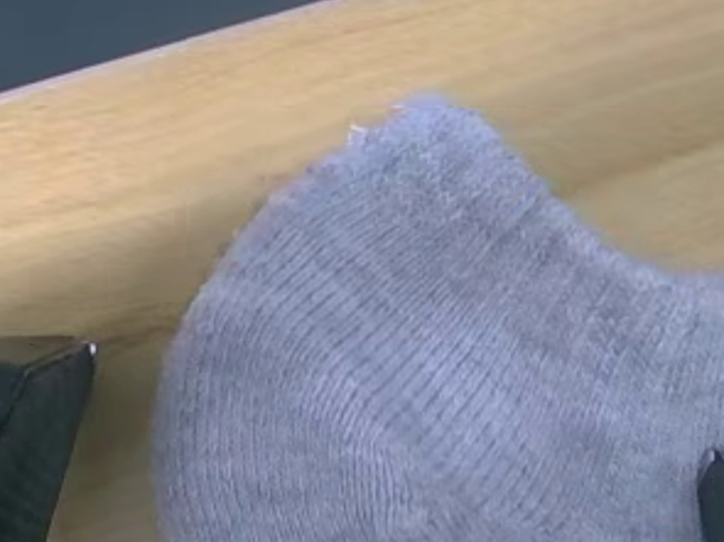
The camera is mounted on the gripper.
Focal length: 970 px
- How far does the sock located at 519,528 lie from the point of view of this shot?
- 10 centimeters.
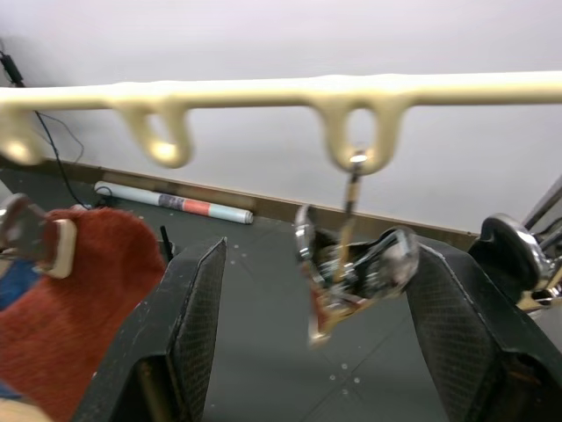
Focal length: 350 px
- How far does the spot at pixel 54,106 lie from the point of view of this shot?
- 9 centimeters.
